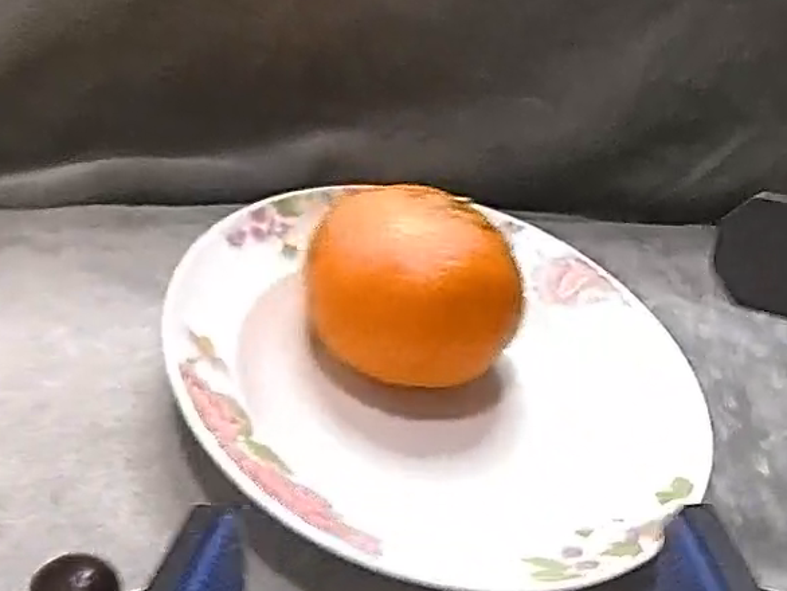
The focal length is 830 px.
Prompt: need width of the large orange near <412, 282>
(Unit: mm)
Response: 68 mm

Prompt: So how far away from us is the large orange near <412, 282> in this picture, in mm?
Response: 245 mm

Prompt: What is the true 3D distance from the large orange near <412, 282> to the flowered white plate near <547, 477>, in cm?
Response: 7.7 cm

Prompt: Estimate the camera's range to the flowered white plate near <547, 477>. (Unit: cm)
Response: 26.1 cm

